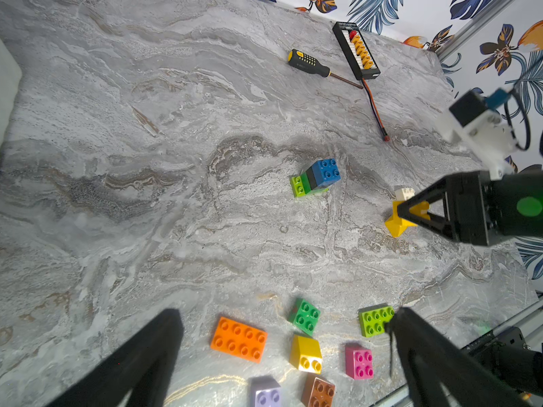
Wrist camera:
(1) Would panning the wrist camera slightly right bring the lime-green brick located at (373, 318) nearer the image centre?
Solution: yes
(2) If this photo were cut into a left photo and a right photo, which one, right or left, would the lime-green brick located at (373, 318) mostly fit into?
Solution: right
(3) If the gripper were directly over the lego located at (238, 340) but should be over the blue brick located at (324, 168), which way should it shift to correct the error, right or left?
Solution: right
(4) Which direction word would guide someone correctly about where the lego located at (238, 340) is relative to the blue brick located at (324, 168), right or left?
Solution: left
